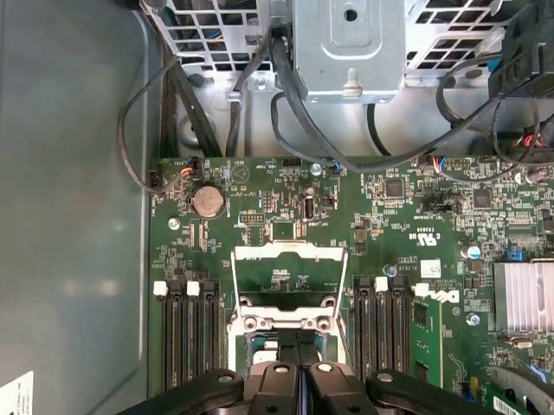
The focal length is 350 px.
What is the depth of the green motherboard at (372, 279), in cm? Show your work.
True size ≈ 22.7 cm
Edges: (150, 275), (505, 282)
Size in the image = √((505 − 150)² + (282 − 275)²) = 355 px
Depth = focal length × true size / size in the image = 350 × 22.7 / 355 = 22.4 cm
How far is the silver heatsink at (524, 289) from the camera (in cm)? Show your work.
True size ≈ 4.2 cm
Edges: (524, 263), (524, 331)
Size in the image = 331 − 263 = 68 px
Depth = focal length × true size / size in the image = 350 × 4.2 / 68 = 21.6 cm
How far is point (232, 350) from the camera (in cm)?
22.0
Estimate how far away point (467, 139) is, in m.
0.240
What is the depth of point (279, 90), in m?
0.247
